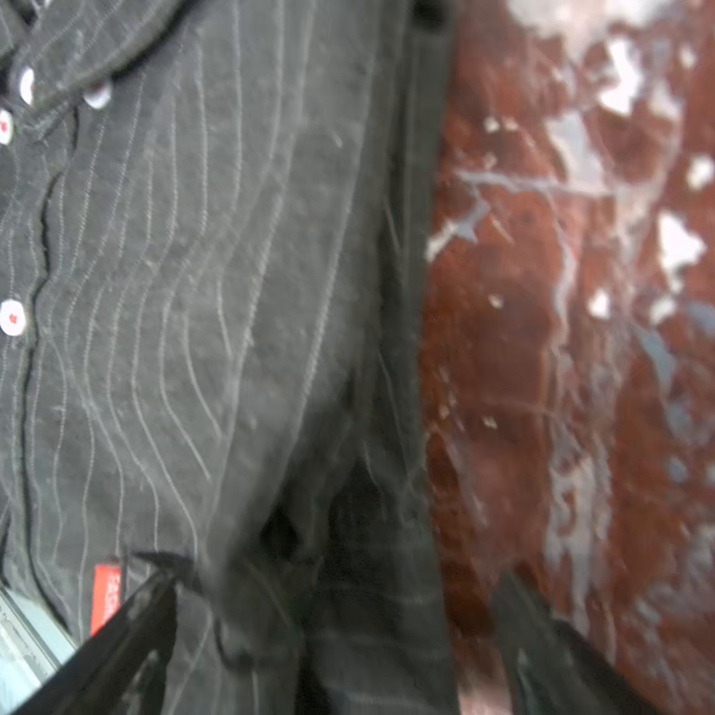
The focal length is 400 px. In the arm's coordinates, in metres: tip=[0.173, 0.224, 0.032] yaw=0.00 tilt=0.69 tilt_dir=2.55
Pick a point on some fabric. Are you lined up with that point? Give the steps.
Fabric: at (200, 227)
Going straight down, the gripper lands at: (373, 543)
Error right in the image: about -0.035 m
Error up in the image: about 0.080 m
Image right, in the arm's axes = (cos(yaw), sin(yaw)) = (cos(0.00), sin(0.00)) = (1.000, 0.000)
Image up, in the arm's axes = (-sin(yaw), cos(yaw)) = (0.000, 1.000)
Move = error right * image right + error up * image up = -0.035 * (1.000, 0.000) + 0.080 * (0.000, 1.000) = (-0.035, 0.080) m
Target = tip + move = (0.173, 0.224) + (-0.035, 0.080) = (0.138, 0.304) m
Distance to move = sqrt((-0.035)^2 + 0.080^2) = 0.087 m
Lined up (within 0.02 m)? 0.087 >= 0.02, so no
